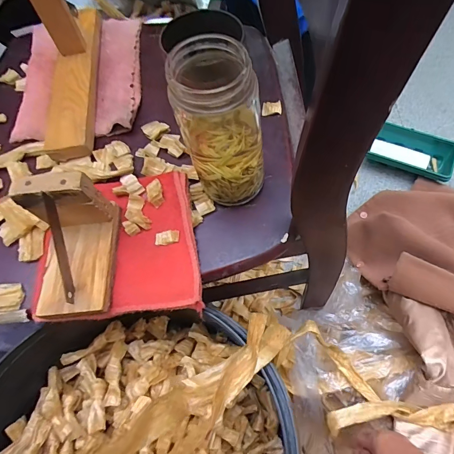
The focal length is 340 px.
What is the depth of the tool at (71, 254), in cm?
30.5
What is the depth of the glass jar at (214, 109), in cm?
31.1
